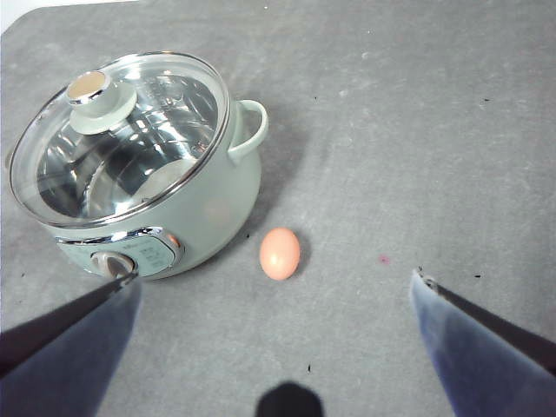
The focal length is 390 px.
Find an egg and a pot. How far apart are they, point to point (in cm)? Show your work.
Egg: at (281, 251), depth ≈ 40.2 cm
Pot: at (135, 165), depth ≈ 50.5 cm
Difference in the image plane ≈ 21.2 cm
Depth difference = 50.5 - 40.2 = 10.3 cm
Straight-line distance = √(difference in the image plane² + depth difference²) = √(21.2² + 10.3²) = 23.6 cm
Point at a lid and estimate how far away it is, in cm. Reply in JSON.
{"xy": [120, 139], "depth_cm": 48.0}
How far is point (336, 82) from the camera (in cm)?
57.2
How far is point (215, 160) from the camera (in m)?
0.371
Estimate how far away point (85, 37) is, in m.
0.797
